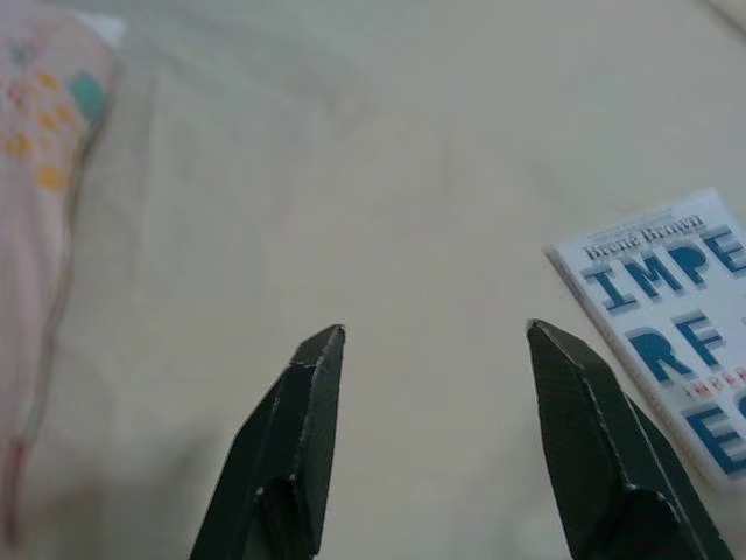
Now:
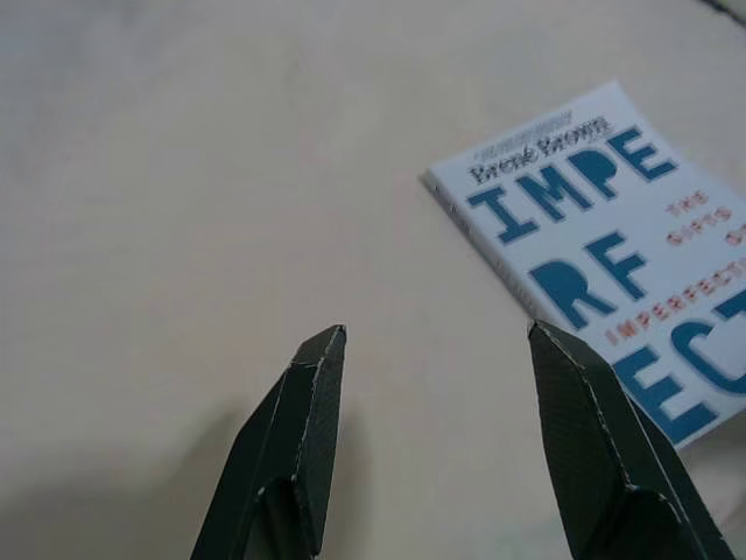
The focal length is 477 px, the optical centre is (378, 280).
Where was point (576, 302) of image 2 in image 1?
[660, 360]
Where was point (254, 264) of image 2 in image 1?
[427, 307]
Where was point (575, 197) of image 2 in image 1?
[668, 281]
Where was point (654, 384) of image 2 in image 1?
[722, 435]
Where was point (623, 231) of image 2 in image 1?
[704, 310]
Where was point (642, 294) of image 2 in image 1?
[715, 363]
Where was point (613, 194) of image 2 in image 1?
[700, 281]
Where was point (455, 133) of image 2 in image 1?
[573, 217]
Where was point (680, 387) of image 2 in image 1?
[740, 437]
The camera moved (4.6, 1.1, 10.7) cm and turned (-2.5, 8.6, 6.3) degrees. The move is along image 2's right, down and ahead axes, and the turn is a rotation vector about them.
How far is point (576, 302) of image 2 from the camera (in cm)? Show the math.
Match in image 1: (660, 360)
Lens distortion: small
With the camera's turn undone = (660, 360) rotated by (2.5, -8.6, -6.3) degrees = (575, 309)
Shift in y = 309 − 302 = 7 px, too small to triangulate
Depth ≈ 23.4 cm
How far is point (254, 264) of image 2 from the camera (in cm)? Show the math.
Match in image 1: (427, 307)
Lens distortion: small
With the camera's turn undone = (427, 307) rotated by (2.5, -8.6, -6.3) degrees = (357, 285)
Shift in x = 357 − 254 = 103 px
Pixels from centre = 357 − 378 = -21 px
Depth = (focal length × move right − pixels from centre × move ahead) / shift = (477 × 4.6 − (-21) × 10.7) / 103 = (2194.2 − (-224.7)) / 103 = 2418.9 / 103 = 23.5 cm
